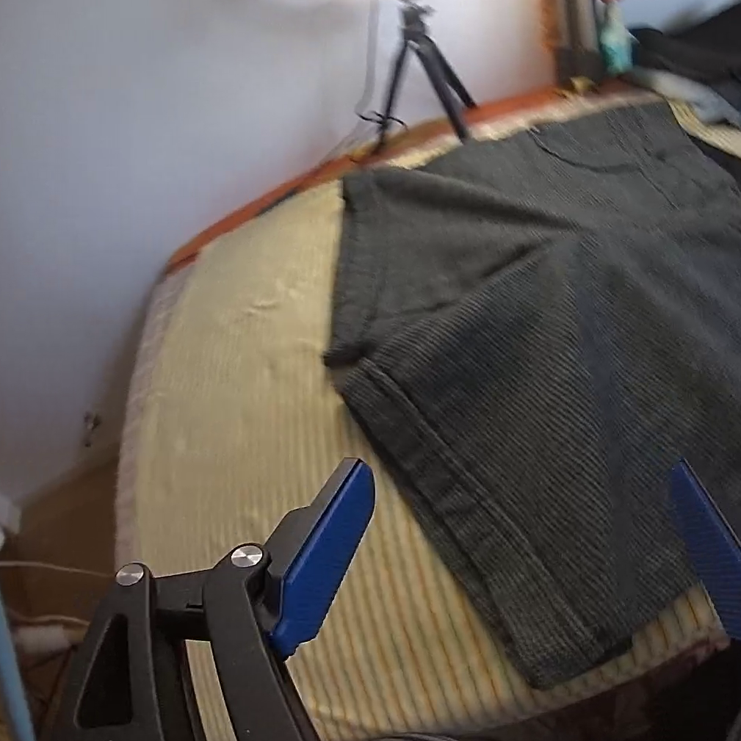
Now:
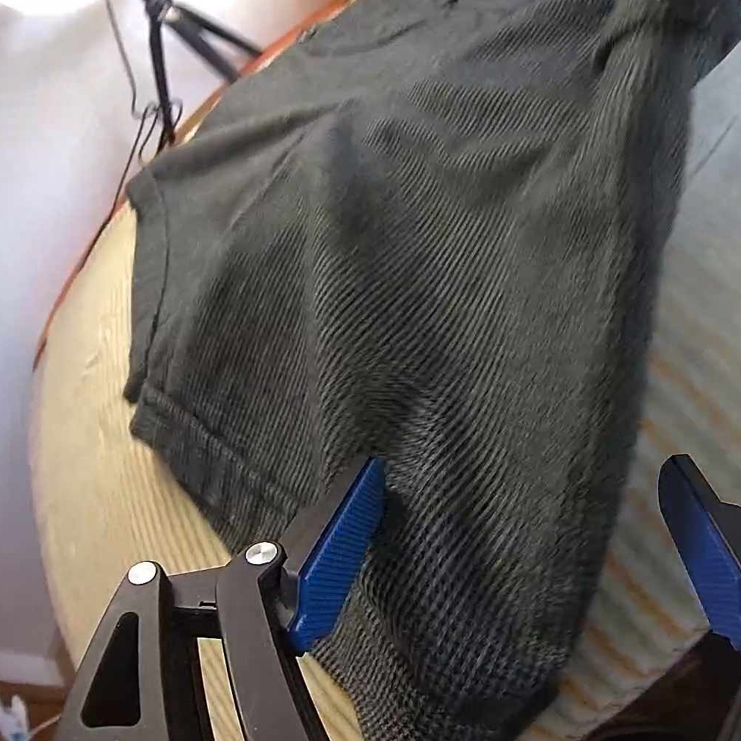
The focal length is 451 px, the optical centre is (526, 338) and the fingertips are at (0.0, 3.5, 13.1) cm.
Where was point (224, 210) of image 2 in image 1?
[452, 254]
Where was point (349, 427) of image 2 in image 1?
[542, 460]
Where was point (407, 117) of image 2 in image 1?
[629, 266]
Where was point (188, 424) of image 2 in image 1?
[409, 409]
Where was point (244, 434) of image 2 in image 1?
[459, 433]
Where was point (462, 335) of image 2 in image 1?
[634, 433]
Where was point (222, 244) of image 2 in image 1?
[470, 293]
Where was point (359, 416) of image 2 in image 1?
[551, 455]
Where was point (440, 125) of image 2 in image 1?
[653, 283]
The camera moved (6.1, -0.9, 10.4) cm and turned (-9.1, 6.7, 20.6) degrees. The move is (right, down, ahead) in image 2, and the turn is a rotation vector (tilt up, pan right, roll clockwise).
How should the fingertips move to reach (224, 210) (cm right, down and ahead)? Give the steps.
In image 1: (452, 254)
Lens distortion: too large to triangulate
Depth by eye ≈ 22.1 cm
Right of the camera ≈ -18.3 cm
Down from the camera ≈ -7.8 cm
From the fingertips = (right, down, depth) - fingertips = (-18.3, -7.8, 22.1) - (0.0, 3.5, 13.1) = (-18.3, -11.3, 9.0) cm
If I closed now, would that point be between the fingertips? no
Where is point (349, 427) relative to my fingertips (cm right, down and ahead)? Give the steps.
In image 1: (542, 460)
Lens distortion: too large to triangulate
Depth by eye ≈ 12.5 cm
Right of the camera ≈ -5.2 cm
Down from the camera ≈ 2.6 cm
From the fingertips = (right, down, depth) - fingertips = (-5.2, 2.6, 12.5) - (0.0, 3.5, 13.1) = (-5.2, -0.9, -0.6) cm
If I closed now, would that point be between the fingertips? no
